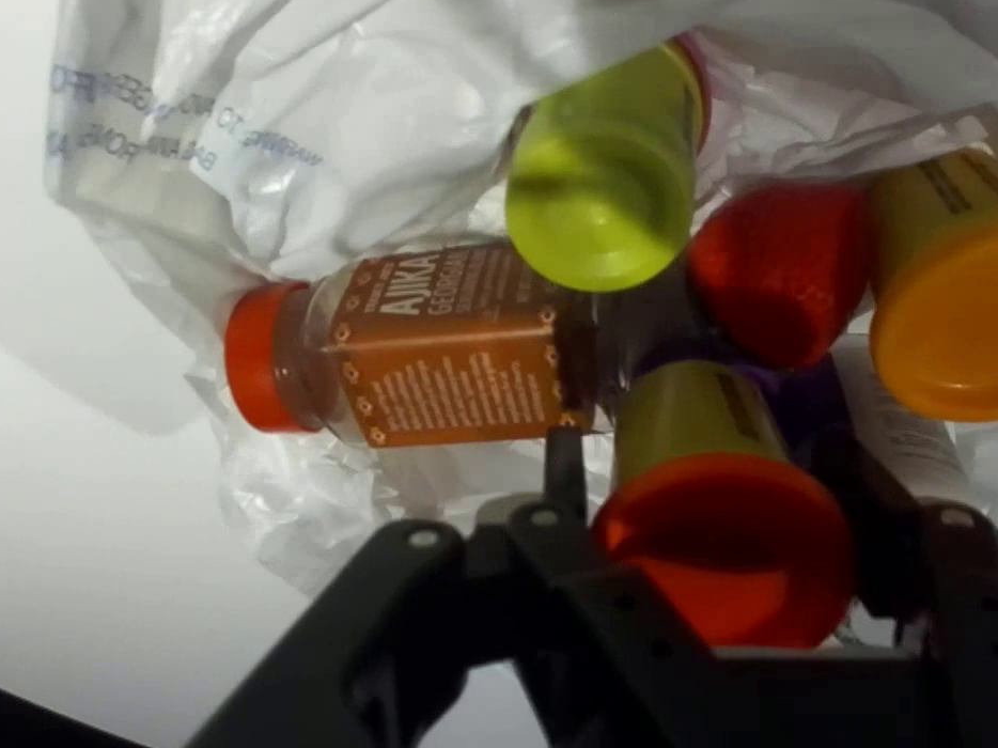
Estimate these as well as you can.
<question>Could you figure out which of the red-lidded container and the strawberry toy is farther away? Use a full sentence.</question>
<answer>Of the red-lidded container and the strawberry toy, the one farther from the camera is the strawberry toy.</answer>
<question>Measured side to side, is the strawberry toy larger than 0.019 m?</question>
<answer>yes</answer>
